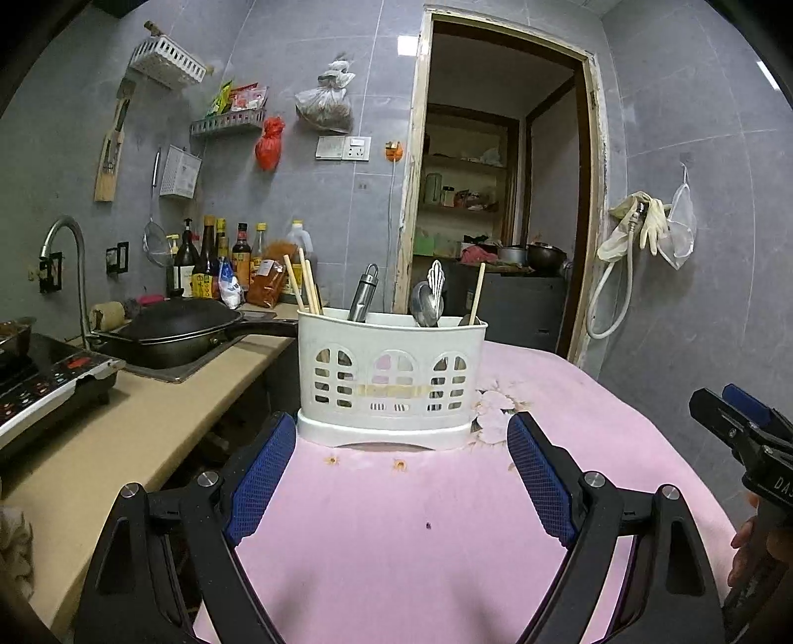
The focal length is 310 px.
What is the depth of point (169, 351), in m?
0.419
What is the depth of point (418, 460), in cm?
27.2
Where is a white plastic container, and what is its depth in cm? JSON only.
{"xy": [384, 379], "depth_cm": 26.9}
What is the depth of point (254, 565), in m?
0.136
